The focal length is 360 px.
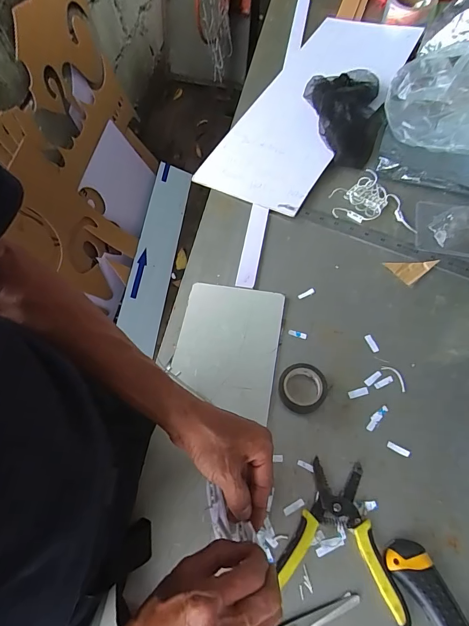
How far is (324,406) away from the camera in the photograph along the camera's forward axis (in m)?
0.458

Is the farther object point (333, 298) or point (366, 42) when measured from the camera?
point (366, 42)

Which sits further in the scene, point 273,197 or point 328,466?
point 273,197

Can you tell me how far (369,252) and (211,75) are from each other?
1.699 m

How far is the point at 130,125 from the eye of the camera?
156.9 centimetres

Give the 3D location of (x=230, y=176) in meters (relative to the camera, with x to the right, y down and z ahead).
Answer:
(-0.007, -0.242, 0.639)

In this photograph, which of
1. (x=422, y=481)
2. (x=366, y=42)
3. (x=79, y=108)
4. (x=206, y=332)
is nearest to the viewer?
(x=422, y=481)

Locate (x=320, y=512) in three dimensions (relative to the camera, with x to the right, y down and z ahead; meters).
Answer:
(0.095, 0.222, 0.401)

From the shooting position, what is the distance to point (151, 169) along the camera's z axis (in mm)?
1598

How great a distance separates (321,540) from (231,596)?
0.158 meters

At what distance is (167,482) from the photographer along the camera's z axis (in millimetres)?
424

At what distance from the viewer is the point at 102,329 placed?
0.333 m

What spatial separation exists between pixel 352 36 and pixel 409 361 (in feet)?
2.627

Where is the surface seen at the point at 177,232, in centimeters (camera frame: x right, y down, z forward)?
(-24.4, -34.9, 156.0)

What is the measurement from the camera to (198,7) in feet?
4.726

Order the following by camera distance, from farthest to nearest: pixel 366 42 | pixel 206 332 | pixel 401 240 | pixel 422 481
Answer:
pixel 366 42, pixel 401 240, pixel 206 332, pixel 422 481

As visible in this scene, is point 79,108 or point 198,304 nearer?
point 198,304

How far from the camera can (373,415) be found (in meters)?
0.451

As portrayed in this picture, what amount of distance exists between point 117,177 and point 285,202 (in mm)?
1053

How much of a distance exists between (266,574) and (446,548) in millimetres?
219

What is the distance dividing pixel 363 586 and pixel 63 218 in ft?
3.986

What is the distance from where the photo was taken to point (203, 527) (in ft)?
1.336

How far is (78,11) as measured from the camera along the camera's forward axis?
1.184 m
